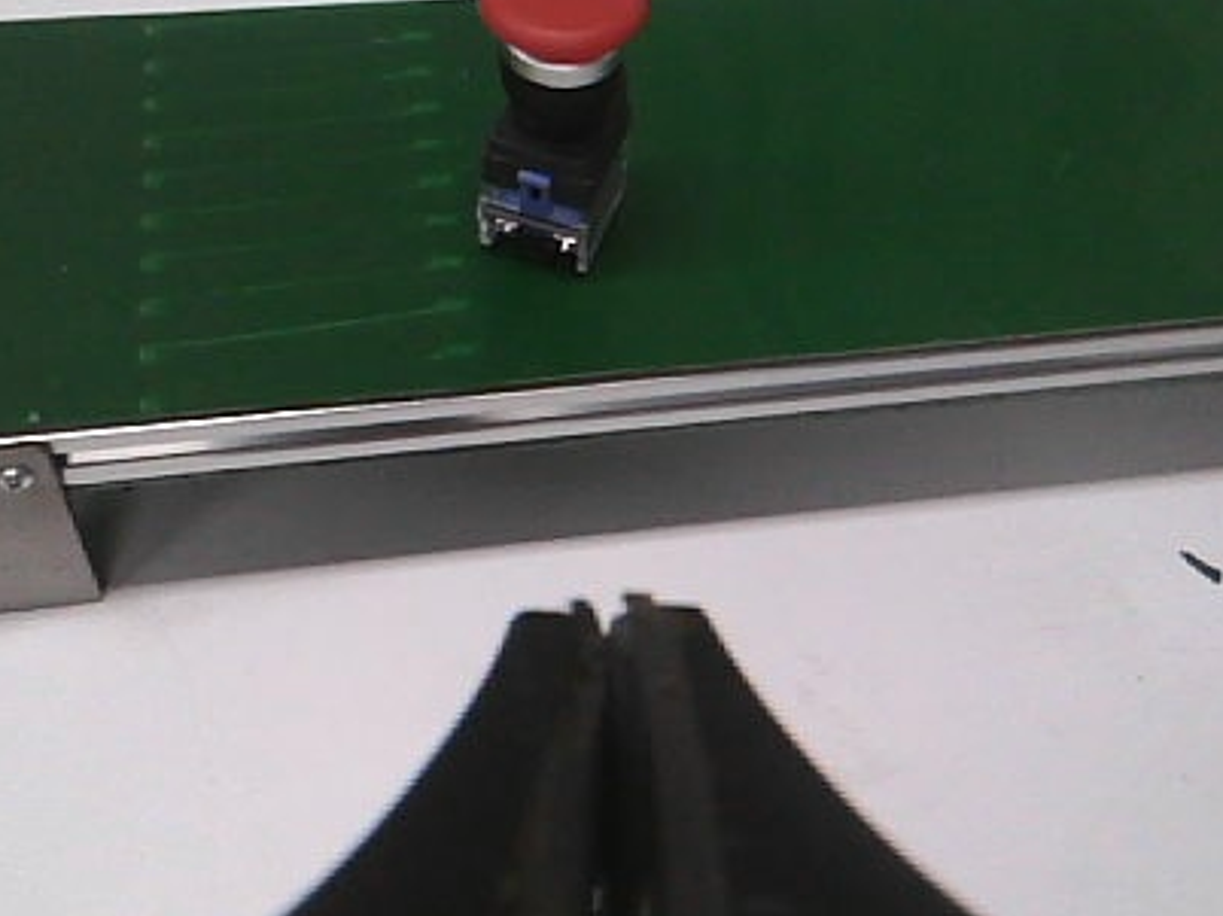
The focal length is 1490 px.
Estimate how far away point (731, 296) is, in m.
0.38
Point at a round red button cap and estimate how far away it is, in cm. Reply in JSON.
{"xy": [564, 4], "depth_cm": 33.6}
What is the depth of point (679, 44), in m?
0.44
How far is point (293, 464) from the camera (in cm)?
35.9
